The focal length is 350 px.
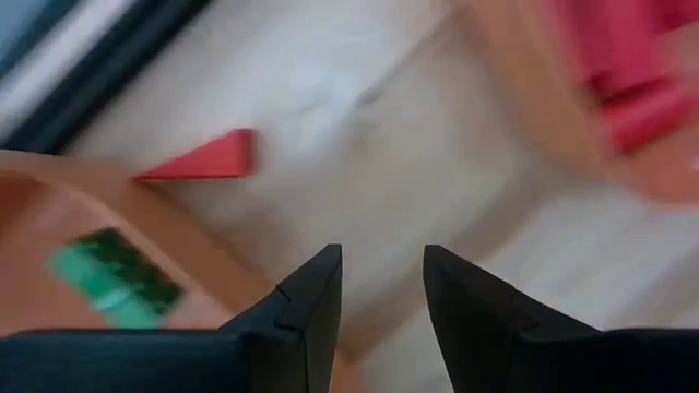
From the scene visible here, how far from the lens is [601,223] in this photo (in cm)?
23.1

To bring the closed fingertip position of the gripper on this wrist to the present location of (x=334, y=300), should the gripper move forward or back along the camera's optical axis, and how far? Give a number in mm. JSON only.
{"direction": "back", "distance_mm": 25}

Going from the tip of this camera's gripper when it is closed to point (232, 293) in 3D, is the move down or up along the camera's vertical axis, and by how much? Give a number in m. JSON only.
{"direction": "down", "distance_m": 0.027}

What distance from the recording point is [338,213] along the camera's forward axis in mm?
223

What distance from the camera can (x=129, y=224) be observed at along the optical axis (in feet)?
0.487

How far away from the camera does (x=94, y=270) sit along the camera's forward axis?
0.189 meters

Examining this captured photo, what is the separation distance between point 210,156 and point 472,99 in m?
0.155

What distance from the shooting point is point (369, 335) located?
24.0 cm

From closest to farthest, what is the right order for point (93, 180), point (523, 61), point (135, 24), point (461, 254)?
point (93, 180), point (135, 24), point (523, 61), point (461, 254)

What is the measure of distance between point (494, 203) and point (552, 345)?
188 mm

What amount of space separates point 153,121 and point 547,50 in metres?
0.234

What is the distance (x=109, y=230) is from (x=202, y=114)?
0.295ft

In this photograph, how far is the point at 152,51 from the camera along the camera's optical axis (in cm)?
19.7

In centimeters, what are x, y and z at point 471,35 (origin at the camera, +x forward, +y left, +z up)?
(20.6, -6.9, 9.6)

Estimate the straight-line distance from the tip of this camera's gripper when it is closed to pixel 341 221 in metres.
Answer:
0.116

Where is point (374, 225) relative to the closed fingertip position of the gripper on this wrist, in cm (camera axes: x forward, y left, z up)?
(11.6, -0.3, 0.3)

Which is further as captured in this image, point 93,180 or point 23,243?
point 23,243

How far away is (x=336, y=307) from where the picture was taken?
0.089 m

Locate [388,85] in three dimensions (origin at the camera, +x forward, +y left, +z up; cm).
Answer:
(21.0, -2.1, 6.8)

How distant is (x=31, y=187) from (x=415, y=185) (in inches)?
8.79

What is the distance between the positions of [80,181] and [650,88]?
0.945 feet

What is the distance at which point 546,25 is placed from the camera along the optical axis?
0.202 metres

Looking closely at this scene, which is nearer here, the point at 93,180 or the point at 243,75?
the point at 93,180

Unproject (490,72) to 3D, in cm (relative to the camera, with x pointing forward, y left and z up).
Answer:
(21.0, -8.3, 7.6)

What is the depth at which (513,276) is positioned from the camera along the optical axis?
0.236 m

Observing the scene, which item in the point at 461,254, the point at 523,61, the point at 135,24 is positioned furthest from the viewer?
the point at 461,254

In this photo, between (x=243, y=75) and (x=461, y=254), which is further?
(x=461, y=254)
